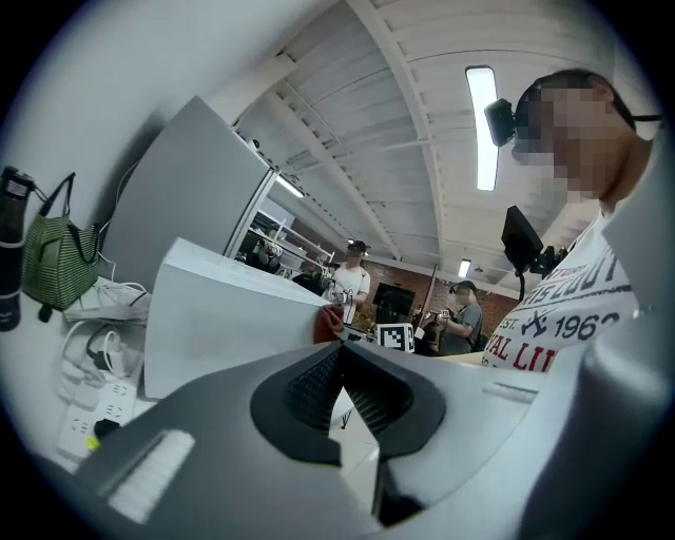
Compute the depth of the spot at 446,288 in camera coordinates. 4.03 metres from the camera.
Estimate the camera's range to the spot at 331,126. About 1.70 metres.
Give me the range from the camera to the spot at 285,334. The spot at 285,334 sits about 0.33 metres away.
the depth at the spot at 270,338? 0.30 metres from the camera.
